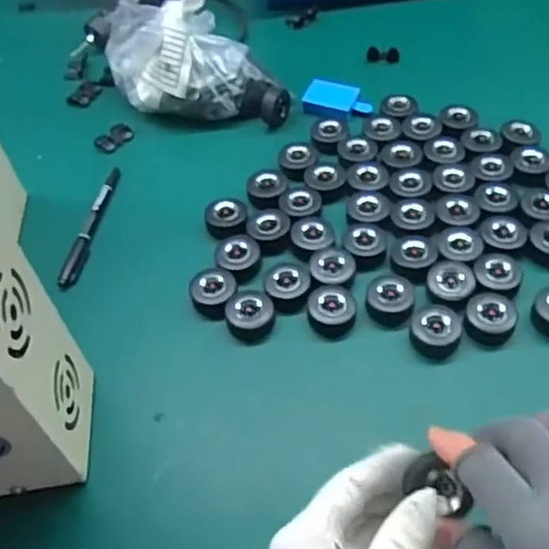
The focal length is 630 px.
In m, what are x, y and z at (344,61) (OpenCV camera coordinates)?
(0.077, -0.236, 0.699)

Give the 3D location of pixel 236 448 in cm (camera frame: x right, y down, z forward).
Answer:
(-2.6, 12.1, 44.1)

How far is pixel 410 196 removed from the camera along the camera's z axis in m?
0.545

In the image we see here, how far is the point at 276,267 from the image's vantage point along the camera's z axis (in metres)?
0.511

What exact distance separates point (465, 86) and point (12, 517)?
1.941ft

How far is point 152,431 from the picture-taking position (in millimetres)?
444

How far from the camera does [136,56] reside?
2.074 ft

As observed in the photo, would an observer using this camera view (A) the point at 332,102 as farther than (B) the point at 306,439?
Yes

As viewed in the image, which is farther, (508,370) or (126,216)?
(126,216)

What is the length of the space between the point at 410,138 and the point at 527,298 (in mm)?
196

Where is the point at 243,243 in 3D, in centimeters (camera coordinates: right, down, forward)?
(-2.5, -2.6, 52.6)

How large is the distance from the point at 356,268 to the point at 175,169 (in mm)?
210

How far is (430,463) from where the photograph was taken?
35.2 cm

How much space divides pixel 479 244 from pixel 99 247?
0.322 meters

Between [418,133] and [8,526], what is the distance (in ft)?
1.529

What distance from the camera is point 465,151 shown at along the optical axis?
1.888 feet

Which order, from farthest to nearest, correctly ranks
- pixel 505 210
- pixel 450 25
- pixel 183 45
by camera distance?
1. pixel 450 25
2. pixel 183 45
3. pixel 505 210

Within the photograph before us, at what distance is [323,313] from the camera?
47.7 cm

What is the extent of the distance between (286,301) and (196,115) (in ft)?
0.816

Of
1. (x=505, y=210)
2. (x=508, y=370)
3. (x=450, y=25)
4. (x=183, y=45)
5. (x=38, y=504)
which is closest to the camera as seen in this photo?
(x=38, y=504)

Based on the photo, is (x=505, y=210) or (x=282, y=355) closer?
(x=282, y=355)

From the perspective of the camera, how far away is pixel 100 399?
1.510 feet

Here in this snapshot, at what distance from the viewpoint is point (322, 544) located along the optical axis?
32.1 cm
